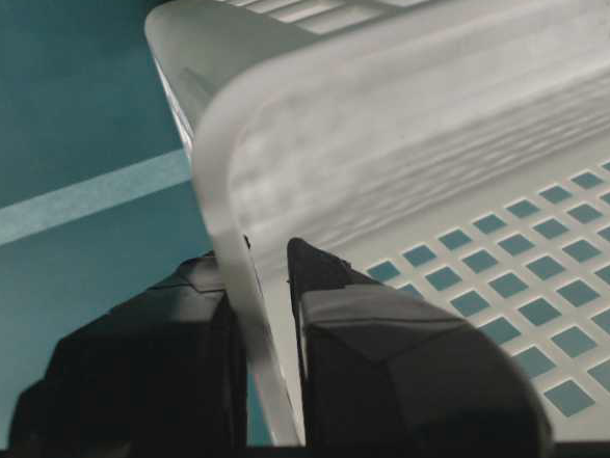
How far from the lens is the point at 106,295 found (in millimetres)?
247

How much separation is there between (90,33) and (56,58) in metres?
0.01

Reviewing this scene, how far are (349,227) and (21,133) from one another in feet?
0.42

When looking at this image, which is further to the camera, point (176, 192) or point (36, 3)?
point (176, 192)

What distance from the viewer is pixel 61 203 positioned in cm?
21.9

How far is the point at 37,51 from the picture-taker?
19.4cm

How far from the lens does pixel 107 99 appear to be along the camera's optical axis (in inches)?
8.17

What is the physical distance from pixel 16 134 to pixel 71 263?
2.09 inches

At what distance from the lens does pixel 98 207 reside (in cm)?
22.6

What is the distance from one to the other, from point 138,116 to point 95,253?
0.182ft

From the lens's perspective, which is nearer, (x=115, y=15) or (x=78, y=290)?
(x=115, y=15)

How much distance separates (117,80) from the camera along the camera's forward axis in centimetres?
20.6

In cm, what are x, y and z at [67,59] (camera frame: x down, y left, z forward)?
(-5.2, 7.2, 19.8)

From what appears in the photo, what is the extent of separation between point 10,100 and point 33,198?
3.4 centimetres

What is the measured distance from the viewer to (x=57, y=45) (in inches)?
7.69

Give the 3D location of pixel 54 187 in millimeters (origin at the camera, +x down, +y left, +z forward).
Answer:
(-14, 83, 215)

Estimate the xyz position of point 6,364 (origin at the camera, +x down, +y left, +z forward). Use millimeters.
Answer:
(51, 111, 244)

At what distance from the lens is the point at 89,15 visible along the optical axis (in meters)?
0.20

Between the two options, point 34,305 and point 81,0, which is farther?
point 34,305

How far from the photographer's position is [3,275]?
8.91 inches
